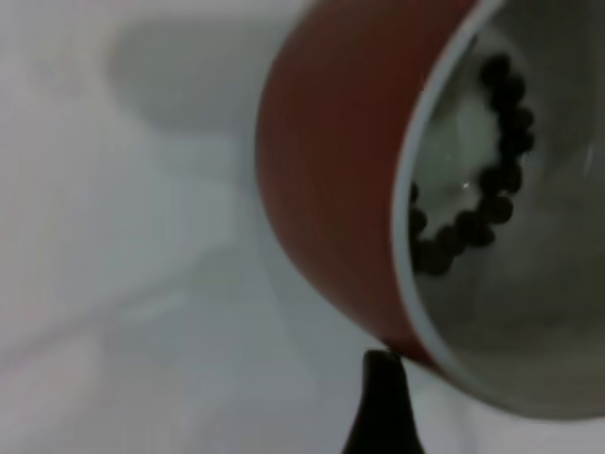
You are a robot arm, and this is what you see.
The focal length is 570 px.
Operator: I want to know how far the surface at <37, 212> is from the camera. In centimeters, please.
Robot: 15.4 cm
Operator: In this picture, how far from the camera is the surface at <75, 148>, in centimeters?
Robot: 15.2 cm
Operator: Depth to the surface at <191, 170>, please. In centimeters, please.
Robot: 16.0 cm
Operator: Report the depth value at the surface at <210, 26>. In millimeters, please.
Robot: 152 mm
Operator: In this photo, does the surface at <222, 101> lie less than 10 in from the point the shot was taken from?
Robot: yes
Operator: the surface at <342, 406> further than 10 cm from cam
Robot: yes
